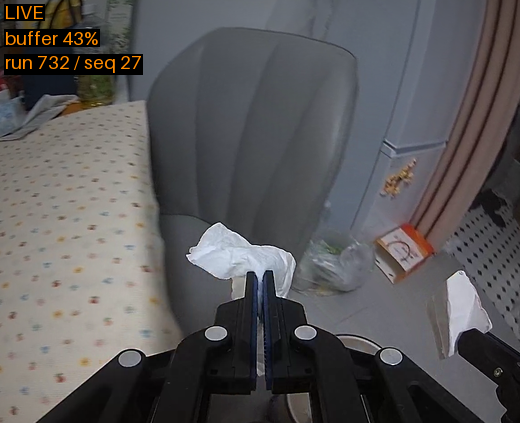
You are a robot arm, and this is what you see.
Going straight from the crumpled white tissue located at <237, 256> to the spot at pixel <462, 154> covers 1.22 m.
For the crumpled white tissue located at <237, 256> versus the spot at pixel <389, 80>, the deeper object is the spot at pixel <389, 80>.
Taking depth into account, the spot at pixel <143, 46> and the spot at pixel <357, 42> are 0.74 m apart.
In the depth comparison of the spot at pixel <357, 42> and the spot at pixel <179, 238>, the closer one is the spot at pixel <179, 238>.
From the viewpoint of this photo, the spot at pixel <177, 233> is 0.65 m away.
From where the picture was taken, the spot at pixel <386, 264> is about 1.15 m away.
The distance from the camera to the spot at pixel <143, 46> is 0.78 m.
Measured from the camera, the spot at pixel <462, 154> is 0.94 m away.
